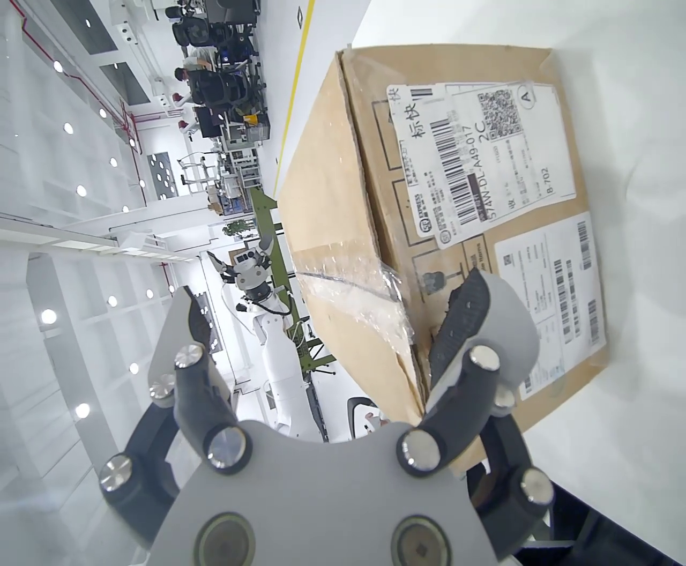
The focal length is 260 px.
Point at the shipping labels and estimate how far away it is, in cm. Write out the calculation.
Location: (482, 161)
Opposite edges: (469, 83), (499, 224)
Span in pixels = sqrt((499 - 469)^2 + (224 - 83)^2) = 144 px
Physical span: about 7.7 cm
Distance = focal length * physical span / span in pixels = 260 * 7.7 / 144 = 13.9 cm
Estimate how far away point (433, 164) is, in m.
0.123
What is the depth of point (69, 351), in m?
3.724
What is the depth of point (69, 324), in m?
3.832
